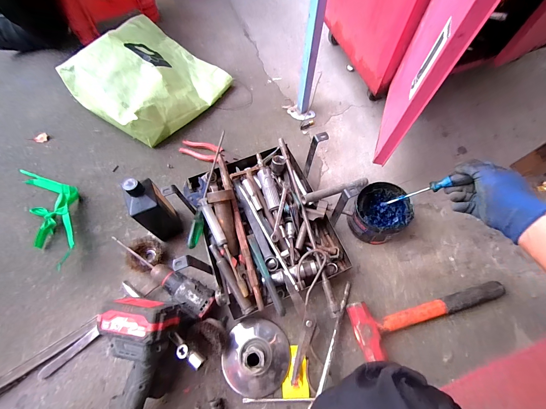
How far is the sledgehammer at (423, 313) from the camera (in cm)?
51.6
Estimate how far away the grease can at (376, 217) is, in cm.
58.7
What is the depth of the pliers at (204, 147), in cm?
69.9
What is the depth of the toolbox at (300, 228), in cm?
55.4
